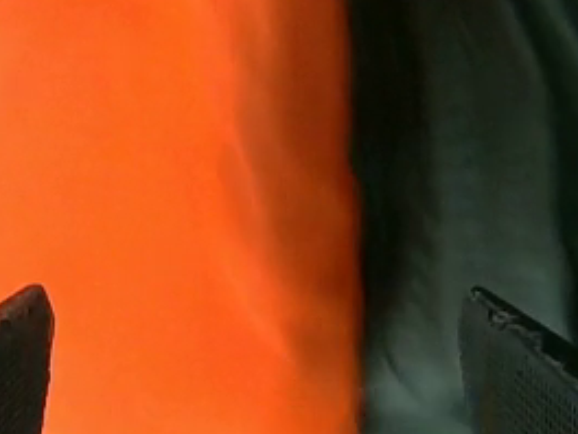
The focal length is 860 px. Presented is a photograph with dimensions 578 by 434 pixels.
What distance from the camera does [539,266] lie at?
18.0 cm

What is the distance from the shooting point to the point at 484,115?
0.596ft

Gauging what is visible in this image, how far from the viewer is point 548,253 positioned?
0.587 feet

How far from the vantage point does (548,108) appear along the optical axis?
17.5cm

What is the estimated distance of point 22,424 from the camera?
0.120 metres
